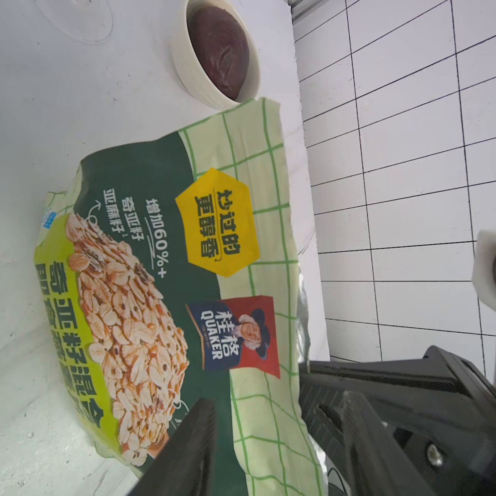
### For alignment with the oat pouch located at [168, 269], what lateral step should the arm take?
left by 5.0 centimeters

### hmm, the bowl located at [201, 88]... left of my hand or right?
left

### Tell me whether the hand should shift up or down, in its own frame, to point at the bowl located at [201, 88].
up

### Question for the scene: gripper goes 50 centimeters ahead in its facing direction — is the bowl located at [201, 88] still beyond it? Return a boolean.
false

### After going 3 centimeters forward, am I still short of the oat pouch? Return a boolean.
true

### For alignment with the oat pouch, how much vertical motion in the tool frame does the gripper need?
up by 1.2 centimeters

